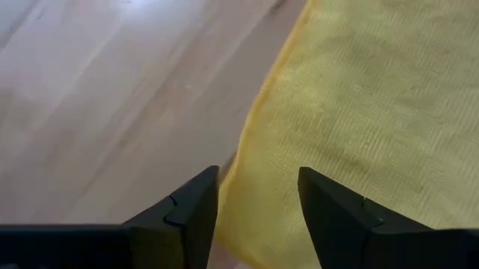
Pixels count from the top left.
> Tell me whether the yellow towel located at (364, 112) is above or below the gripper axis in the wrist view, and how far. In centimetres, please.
2.2 up
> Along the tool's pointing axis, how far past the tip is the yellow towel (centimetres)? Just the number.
3.5
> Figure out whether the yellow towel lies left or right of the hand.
right
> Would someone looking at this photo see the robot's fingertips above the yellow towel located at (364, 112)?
no
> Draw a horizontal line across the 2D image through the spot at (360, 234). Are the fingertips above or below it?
above
